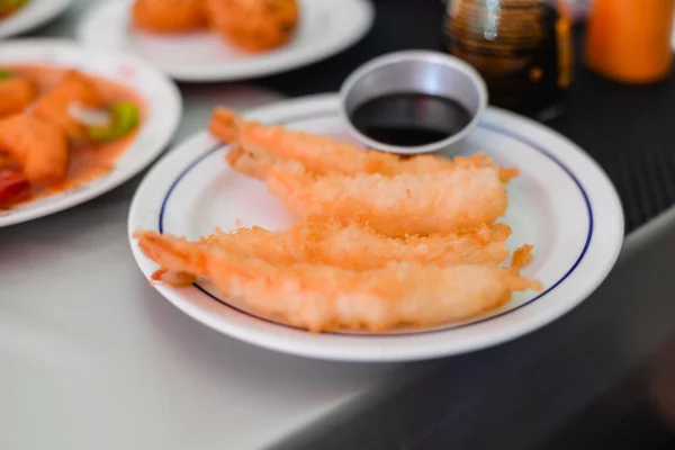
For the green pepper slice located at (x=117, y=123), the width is 1.6 cm.
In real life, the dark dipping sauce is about 6.0 cm long.
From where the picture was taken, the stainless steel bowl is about 53.1 cm away.
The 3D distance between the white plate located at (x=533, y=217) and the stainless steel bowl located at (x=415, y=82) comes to 10.8 cm.
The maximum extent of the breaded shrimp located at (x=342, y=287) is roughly 15.5 cm.
